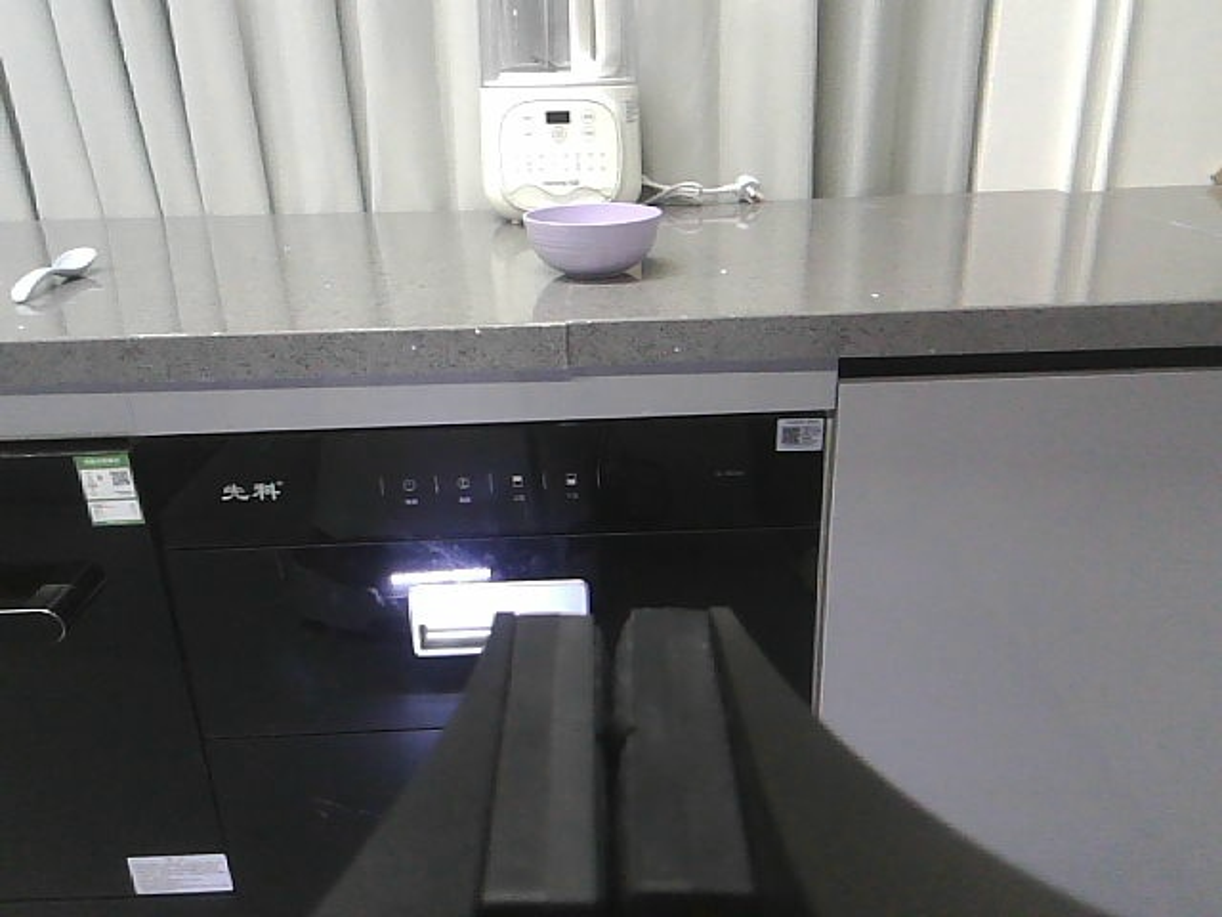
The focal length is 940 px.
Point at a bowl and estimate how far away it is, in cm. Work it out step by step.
Pixel: (592, 237)
Edge pixels: (529, 240), (653, 240)
Span in the image = 653 - 529 = 124 px
True span ~ 11.7 cm
Depth = focal length * true span / span in the image = 940 * 11.7 / 124 = 88.7 cm
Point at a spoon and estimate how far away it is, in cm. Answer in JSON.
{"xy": [52, 274], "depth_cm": 93.9}
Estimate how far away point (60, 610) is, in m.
0.829
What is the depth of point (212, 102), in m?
1.313
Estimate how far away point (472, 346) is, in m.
0.772
